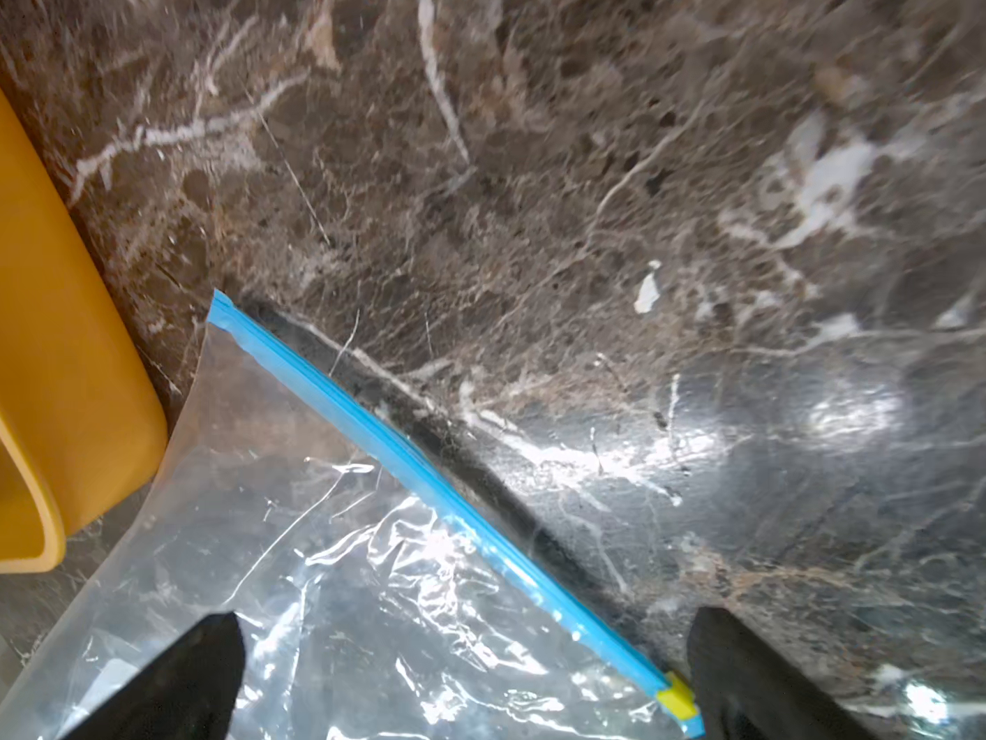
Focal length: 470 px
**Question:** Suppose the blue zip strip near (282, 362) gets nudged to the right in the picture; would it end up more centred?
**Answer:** yes

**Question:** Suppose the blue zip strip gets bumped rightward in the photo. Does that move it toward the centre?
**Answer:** yes

